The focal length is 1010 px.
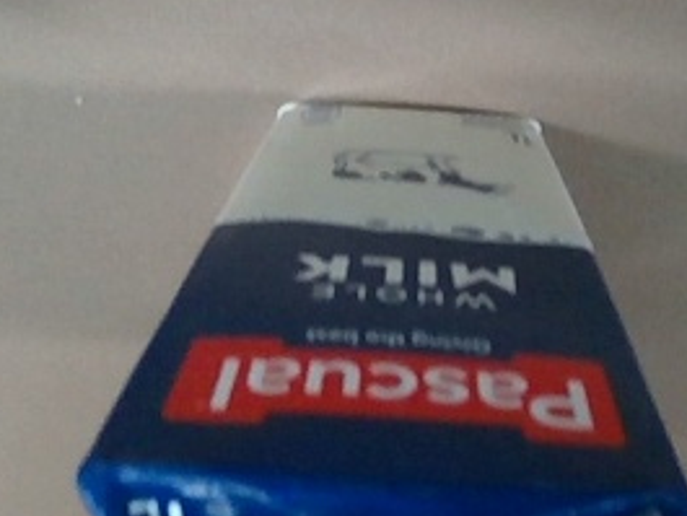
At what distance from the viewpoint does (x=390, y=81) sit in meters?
0.28

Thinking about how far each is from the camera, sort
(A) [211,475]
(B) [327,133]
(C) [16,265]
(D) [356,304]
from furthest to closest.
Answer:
(C) [16,265] > (B) [327,133] > (D) [356,304] > (A) [211,475]

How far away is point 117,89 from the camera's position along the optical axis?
29.2cm

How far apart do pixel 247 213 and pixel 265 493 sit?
0.09 m

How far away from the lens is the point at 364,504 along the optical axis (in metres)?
0.11

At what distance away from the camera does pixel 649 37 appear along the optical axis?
0.28 m

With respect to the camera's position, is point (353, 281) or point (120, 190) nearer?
point (353, 281)

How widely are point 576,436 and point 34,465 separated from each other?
0.26 meters

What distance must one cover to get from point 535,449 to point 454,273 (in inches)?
2.11

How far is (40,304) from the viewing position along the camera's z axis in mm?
318

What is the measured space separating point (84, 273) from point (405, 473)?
22.2cm

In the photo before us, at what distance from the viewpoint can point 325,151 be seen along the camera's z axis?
239mm

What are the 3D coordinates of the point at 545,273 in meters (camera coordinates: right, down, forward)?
(0.034, 0.003, 0.169)

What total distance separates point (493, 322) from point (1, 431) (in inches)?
9.26

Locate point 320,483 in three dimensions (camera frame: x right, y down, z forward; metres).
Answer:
(-0.002, 0.024, 0.108)

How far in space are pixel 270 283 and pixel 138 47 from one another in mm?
152

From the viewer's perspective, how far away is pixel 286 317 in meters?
0.14

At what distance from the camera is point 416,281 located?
162mm

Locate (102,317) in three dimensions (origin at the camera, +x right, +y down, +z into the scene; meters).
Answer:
(-0.075, 0.018, 0.318)

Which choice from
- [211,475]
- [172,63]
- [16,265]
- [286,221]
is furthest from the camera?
[16,265]

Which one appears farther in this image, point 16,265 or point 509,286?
point 16,265

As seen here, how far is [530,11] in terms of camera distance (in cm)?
27.5

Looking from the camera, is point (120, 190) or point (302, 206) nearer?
point (302, 206)
